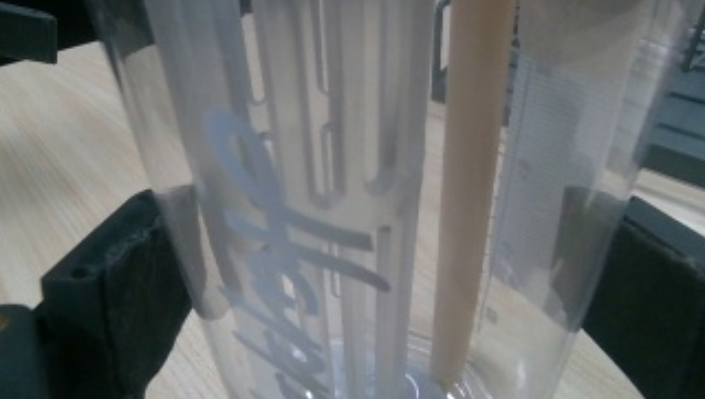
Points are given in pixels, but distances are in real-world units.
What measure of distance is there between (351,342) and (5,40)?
239mm

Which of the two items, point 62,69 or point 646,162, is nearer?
point 646,162

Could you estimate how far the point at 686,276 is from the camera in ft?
0.23

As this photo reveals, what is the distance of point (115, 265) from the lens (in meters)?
0.07

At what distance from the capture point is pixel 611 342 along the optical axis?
8.3 centimetres

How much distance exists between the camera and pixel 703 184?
0.22 metres

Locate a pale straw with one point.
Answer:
(470, 142)

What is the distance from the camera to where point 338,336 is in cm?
7.4

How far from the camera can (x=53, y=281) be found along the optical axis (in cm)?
6.2

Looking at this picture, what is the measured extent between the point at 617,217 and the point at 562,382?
0.287ft

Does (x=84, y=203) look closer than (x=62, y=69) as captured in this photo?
Yes

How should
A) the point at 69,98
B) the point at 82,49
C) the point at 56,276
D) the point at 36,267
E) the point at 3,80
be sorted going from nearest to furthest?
the point at 56,276 → the point at 36,267 → the point at 69,98 → the point at 3,80 → the point at 82,49

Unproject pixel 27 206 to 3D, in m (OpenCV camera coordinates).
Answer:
(-0.158, 0.003, 0.226)

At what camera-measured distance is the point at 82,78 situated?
0.35 metres

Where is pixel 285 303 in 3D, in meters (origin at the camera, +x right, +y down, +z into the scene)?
(-0.010, 0.015, 0.071)

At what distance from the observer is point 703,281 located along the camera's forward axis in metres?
0.07

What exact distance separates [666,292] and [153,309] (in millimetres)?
77
